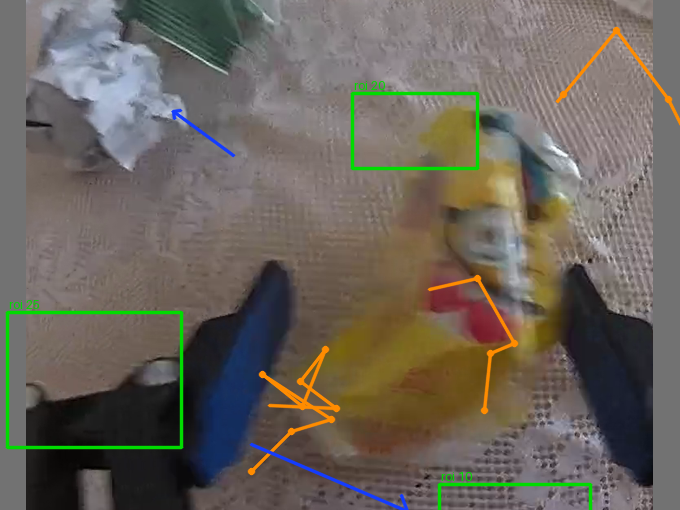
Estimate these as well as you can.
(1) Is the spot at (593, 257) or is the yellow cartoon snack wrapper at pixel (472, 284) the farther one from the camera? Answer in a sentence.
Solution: The spot at (593, 257) lies farther out.
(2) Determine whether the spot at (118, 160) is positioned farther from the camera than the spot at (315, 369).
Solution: Yes
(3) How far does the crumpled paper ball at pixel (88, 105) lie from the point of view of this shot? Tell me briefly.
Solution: Around 11.4 cm.
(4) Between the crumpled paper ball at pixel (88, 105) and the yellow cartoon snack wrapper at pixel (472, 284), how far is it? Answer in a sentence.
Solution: It's about 10.1 cm.
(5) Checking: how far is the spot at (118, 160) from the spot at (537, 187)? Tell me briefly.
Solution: Somewhere around 11.2 cm.
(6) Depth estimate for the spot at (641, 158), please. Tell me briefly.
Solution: Roughly 12.9 cm.
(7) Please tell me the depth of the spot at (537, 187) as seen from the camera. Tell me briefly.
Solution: Looks like 10.3 cm.
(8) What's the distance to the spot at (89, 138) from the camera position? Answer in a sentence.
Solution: The camera is 12.2 cm from the spot at (89, 138).
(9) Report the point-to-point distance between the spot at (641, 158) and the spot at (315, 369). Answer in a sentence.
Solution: It comes to 11.0 cm.
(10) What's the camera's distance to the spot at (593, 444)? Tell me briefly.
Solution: Approximately 11.2 cm.
